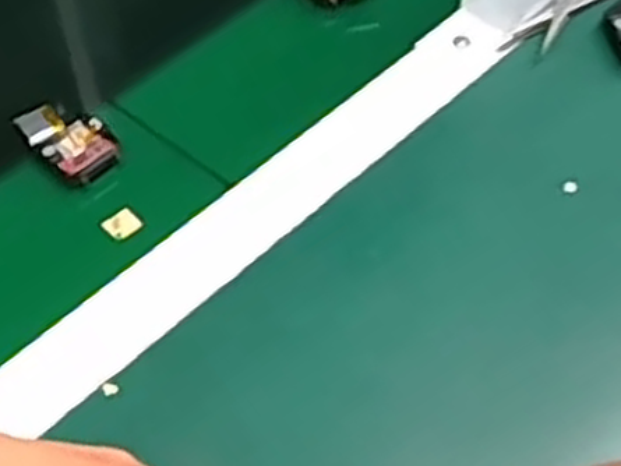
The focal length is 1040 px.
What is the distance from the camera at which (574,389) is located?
0.468 meters

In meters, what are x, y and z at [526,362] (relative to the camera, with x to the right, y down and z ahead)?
(0.097, 0.059, 0.476)

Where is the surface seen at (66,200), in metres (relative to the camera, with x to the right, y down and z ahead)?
(-0.125, -0.016, 0.528)

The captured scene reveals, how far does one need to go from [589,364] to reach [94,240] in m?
0.243

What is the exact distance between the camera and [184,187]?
53.3 centimetres

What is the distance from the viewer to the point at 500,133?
54.4 cm

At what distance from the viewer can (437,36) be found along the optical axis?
598 mm

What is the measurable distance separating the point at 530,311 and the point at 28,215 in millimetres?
251

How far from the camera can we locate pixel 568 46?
22.87 inches

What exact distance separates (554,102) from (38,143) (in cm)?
26.9

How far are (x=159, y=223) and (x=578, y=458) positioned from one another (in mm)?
227

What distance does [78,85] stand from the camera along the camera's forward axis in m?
0.980

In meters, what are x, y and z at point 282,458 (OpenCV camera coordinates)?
(-0.012, 0.097, 0.443)

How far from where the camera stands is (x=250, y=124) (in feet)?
2.442

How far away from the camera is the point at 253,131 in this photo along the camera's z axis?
29.38 inches

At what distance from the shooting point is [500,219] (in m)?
0.516
